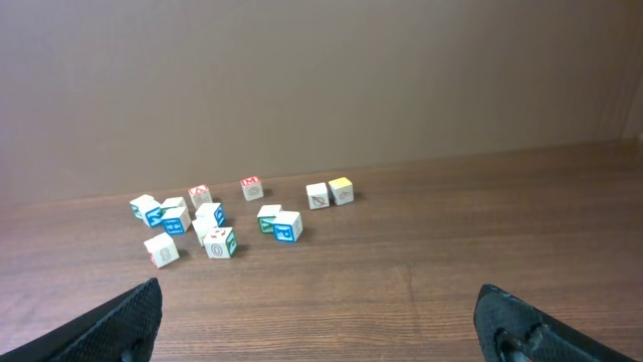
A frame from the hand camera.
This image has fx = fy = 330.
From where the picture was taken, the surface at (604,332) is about 27cm away.
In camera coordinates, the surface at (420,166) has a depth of 60cm.
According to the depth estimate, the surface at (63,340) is 6cm from the camera.
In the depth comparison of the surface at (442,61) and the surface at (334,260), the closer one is the surface at (334,260).
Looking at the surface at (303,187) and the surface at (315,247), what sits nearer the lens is the surface at (315,247).
